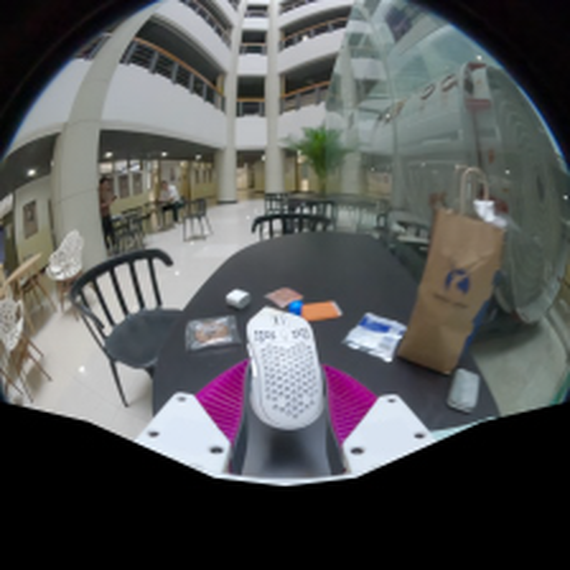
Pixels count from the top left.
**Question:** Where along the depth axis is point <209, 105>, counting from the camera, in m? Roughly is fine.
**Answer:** Roughly 4.75 m from the viewpoint.

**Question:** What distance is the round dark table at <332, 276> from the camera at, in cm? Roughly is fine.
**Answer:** About 73 cm.

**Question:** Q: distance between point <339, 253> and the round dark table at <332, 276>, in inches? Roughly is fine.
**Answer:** Roughly 10 in.

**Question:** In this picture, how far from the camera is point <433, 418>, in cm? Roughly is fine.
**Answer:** Approximately 24 cm.

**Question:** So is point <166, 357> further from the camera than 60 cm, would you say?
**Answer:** No

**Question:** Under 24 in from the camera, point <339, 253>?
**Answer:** No

